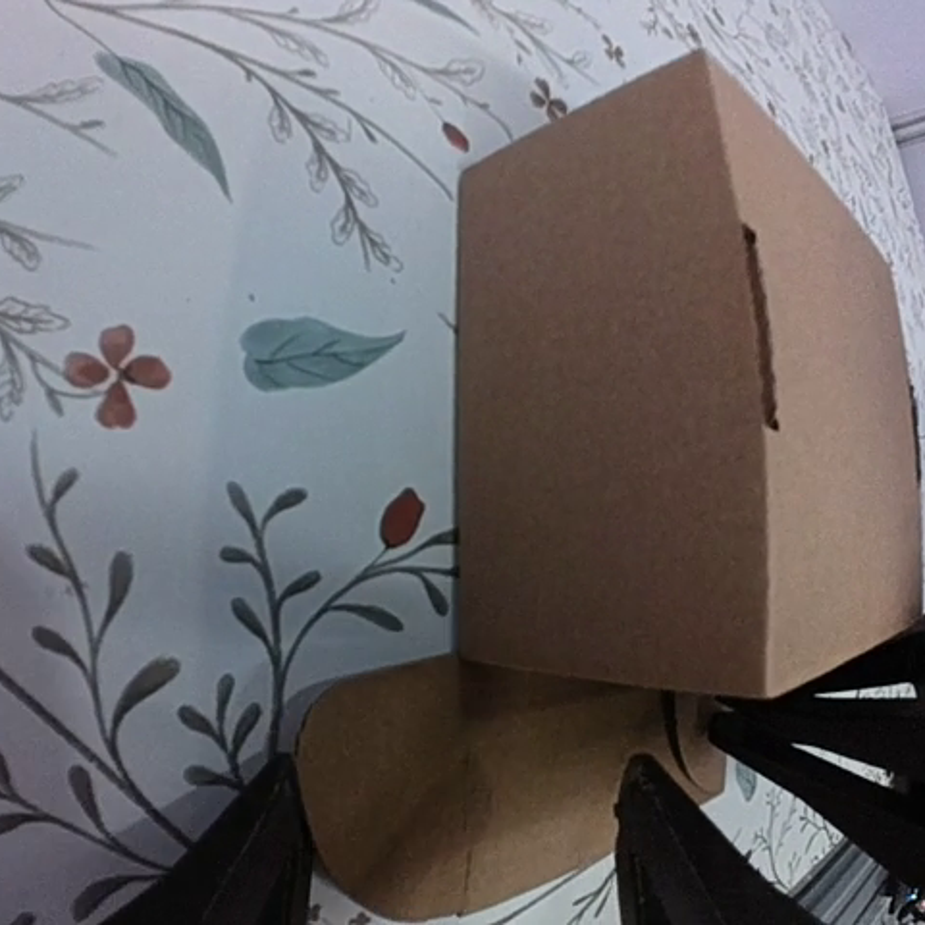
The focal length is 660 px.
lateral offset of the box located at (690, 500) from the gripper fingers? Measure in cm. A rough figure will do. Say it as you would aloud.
right three centimetres
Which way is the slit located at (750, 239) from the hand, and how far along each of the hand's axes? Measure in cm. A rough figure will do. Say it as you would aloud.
right four centimetres, up eight centimetres, forward three centimetres
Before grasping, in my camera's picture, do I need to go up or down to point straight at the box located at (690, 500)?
up
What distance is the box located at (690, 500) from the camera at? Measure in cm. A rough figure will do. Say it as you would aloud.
nine centimetres
